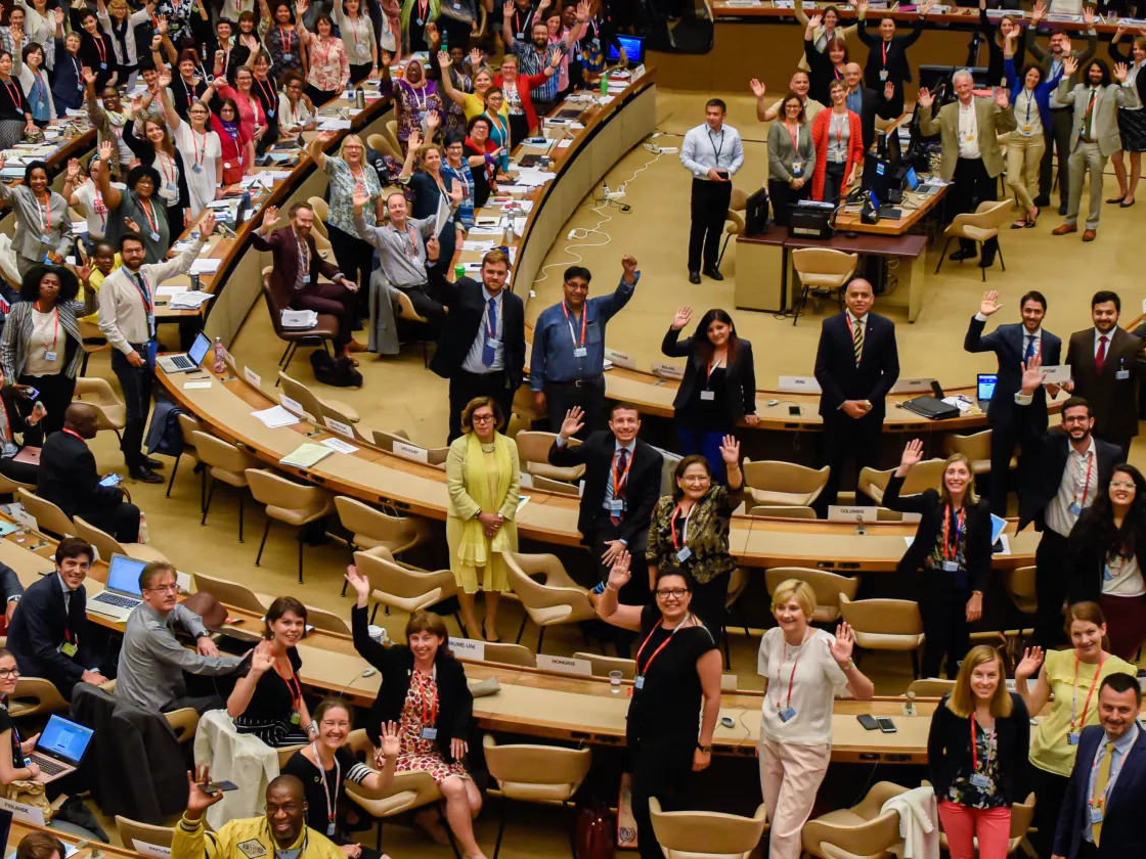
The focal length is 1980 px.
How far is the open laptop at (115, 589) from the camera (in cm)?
935.2
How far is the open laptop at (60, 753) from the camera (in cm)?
803.9
